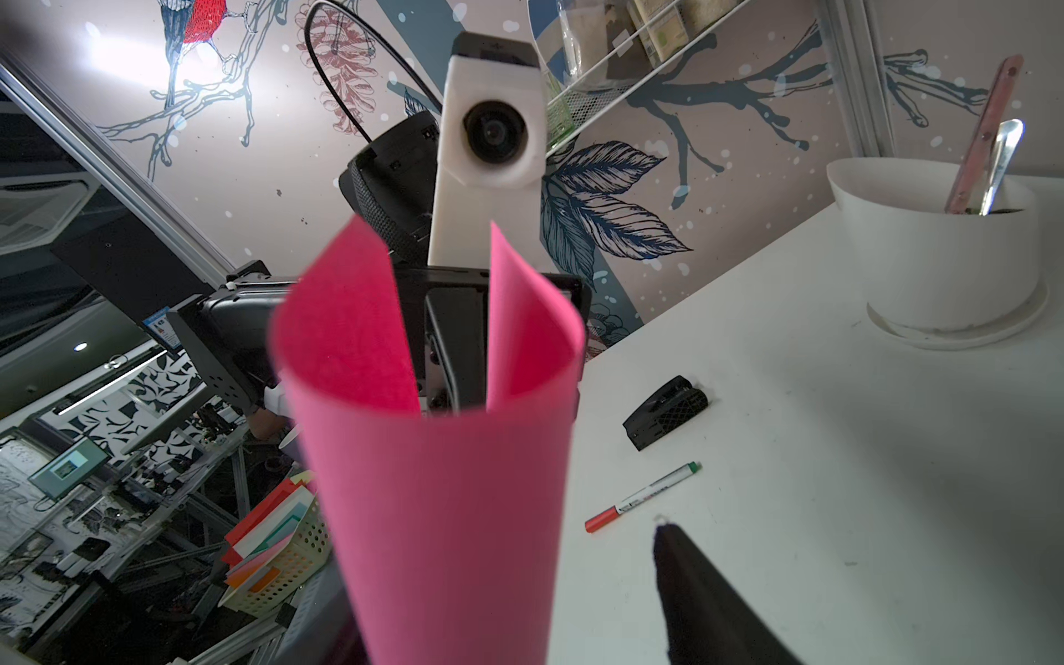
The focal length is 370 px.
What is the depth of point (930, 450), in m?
0.303
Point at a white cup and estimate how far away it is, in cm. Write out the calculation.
Pixel: (947, 269)
Opposite edges: (933, 162), (933, 330)
Span in the image = 330 - 162 = 168 px
Physical span ~ 15.0 cm
Depth = focal length * physical span / span in the image = 370 * 15.0 / 168 = 33.0 cm
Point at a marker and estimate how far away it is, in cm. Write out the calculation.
Pixel: (689, 469)
Opposite edges: (586, 528), (698, 464)
Span in the image = sqrt((698 - 586)**2 + (528 - 464)**2) = 129 px
Physical span ~ 14.4 cm
Depth = focal length * physical span / span in the image = 370 * 14.4 / 129 = 41.3 cm
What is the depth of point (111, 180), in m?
0.593
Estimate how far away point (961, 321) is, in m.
0.326
